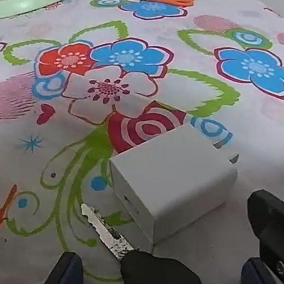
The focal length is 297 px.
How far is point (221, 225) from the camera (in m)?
0.138
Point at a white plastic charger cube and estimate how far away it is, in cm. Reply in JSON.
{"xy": [174, 189], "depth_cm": 12.0}
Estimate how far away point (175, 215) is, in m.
0.122
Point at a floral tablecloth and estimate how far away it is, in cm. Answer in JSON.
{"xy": [253, 114], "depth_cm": 19.0}
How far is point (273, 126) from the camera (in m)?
0.184
